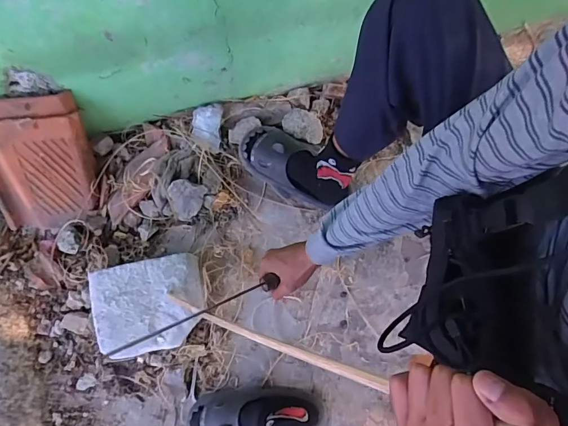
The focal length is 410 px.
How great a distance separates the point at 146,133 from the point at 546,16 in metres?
1.007

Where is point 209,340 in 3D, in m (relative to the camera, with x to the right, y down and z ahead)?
(-0.170, 0.291, 0.930)

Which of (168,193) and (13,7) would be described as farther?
(168,193)

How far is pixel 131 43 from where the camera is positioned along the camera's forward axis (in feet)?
2.529

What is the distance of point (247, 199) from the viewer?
100.4cm

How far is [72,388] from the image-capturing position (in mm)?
931

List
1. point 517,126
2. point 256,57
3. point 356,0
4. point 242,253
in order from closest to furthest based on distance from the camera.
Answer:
point 517,126, point 356,0, point 256,57, point 242,253

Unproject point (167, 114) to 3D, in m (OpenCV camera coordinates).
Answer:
(-0.289, -0.244, 1.008)

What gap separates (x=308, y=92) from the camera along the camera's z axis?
1037 millimetres

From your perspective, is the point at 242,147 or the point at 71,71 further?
the point at 242,147

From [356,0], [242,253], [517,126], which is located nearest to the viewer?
[517,126]

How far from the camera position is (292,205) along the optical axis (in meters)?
0.996

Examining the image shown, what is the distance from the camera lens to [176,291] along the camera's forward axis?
2.863 feet

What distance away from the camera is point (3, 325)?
93.6cm

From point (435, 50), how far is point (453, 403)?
458mm

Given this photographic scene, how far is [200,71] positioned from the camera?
89.1 centimetres

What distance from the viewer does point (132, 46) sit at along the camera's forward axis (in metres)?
0.777

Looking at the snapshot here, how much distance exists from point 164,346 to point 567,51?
2.836ft

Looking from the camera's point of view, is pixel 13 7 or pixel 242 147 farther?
pixel 242 147

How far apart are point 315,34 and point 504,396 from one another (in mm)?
779

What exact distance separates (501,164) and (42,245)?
1.019m

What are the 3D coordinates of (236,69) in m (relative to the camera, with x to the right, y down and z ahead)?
(-0.106, -0.320, 0.906)

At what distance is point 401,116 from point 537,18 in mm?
626
